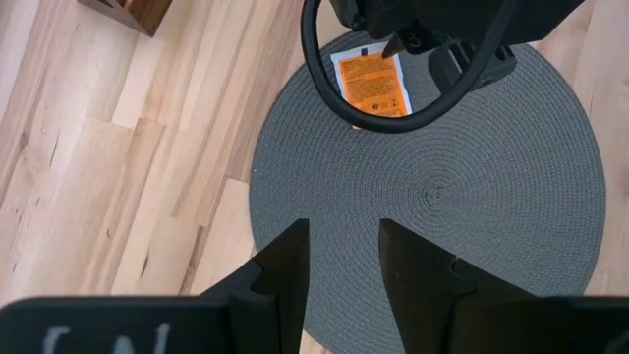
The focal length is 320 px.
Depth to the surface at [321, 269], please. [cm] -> 30.8 cm
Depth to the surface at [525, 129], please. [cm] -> 33.2 cm
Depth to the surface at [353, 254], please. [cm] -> 31.1 cm
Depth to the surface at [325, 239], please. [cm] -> 30.9 cm
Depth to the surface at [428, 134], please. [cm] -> 32.1 cm
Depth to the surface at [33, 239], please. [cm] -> 28.8 cm
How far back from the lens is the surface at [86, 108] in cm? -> 29.5 cm
